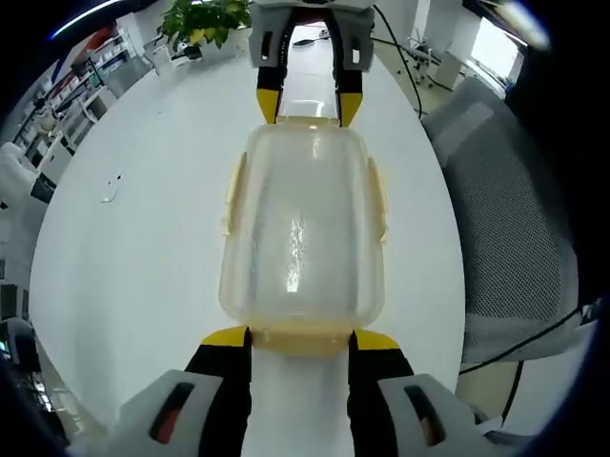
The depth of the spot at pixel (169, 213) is 23.1 cm.
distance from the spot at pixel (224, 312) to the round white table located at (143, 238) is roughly 16.3 cm
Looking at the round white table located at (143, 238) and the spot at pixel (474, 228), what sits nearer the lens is the round white table located at (143, 238).
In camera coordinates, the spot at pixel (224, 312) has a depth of 18.6 cm.
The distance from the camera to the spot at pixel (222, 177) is 25.0 cm.
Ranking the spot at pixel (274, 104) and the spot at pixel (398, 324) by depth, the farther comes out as the spot at pixel (398, 324).
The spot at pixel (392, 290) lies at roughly 19.5 cm from the camera.
